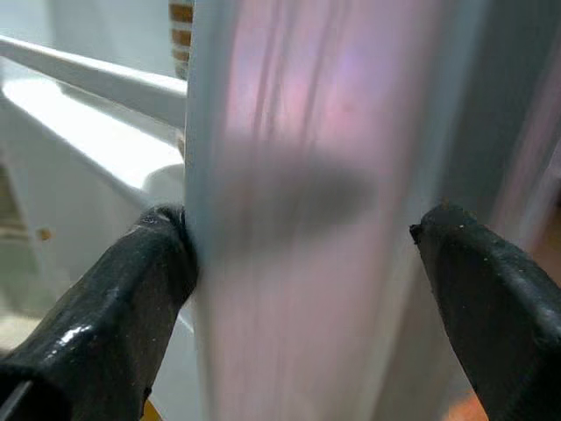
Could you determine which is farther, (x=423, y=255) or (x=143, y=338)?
(x=423, y=255)

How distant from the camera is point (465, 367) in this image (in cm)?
7.9

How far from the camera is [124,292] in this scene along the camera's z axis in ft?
0.200

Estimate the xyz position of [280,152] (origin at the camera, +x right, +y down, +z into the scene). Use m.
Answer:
(0.000, -0.014, 0.093)

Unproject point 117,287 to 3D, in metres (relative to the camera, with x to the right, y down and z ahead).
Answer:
(-0.028, 0.014, 0.061)

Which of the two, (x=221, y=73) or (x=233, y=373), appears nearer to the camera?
(x=221, y=73)

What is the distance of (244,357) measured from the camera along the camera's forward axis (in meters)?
0.124

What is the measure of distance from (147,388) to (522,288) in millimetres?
76

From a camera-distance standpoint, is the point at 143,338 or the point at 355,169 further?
the point at 355,169

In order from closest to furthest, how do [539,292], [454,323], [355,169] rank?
[539,292] → [454,323] → [355,169]

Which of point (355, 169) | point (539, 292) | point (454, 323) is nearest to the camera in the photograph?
point (539, 292)

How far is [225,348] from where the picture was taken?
0.116m

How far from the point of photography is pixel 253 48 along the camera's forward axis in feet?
0.254

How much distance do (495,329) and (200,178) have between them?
7.0cm

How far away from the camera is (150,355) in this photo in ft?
0.234

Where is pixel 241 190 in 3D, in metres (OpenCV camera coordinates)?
(-0.010, -0.004, 0.090)

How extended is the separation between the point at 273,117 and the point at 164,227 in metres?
0.037

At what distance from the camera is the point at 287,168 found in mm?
97

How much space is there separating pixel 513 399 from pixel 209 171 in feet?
0.249

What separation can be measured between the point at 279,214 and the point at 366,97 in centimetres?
4.3

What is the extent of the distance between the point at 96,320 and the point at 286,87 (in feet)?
0.210

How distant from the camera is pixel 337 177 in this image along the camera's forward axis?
11.1 cm

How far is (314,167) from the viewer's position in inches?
4.09
